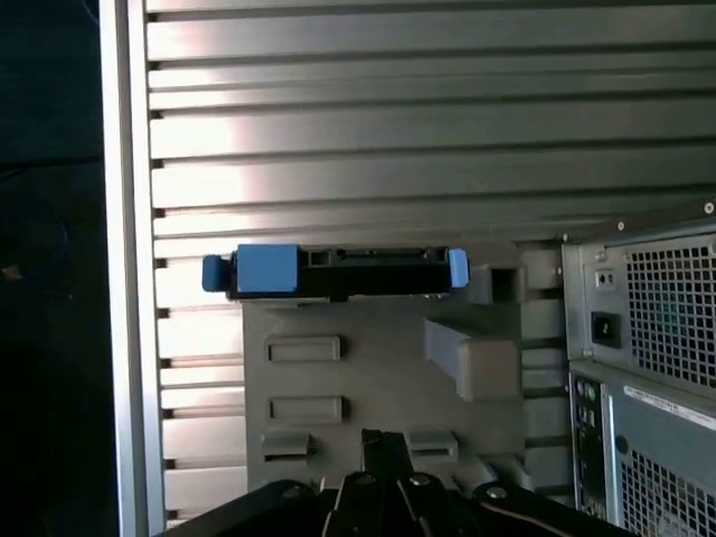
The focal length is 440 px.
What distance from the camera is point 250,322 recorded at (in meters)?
0.343

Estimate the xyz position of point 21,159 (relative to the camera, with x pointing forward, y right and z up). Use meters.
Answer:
(1.172, -0.902, 0.308)

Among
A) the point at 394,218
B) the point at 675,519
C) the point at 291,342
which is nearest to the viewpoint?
the point at 675,519

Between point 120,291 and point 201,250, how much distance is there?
0.236ft

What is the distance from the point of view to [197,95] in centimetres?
35.3

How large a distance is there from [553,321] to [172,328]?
30.4cm

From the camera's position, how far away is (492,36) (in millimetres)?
358

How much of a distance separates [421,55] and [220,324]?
270 mm

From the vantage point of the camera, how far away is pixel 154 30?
35.3 centimetres

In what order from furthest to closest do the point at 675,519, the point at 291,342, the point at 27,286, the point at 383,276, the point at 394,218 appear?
1. the point at 27,286
2. the point at 394,218
3. the point at 291,342
4. the point at 675,519
5. the point at 383,276

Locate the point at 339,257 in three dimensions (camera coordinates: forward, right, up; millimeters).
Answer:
(198, -8, 7)

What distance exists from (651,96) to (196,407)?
1.469ft

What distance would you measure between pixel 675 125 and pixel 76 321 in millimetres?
1323

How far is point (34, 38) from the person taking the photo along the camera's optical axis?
1174 mm

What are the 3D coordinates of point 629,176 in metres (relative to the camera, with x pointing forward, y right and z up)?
(0.358, 0.222, 0.080)

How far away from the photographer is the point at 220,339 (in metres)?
0.350

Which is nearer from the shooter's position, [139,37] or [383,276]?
[383,276]

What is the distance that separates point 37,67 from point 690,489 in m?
1.553

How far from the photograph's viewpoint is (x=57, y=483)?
3.831ft

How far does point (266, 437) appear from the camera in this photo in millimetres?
338

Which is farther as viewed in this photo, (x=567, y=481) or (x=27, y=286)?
(x=27, y=286)

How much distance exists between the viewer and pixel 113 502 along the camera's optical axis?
1.175 meters
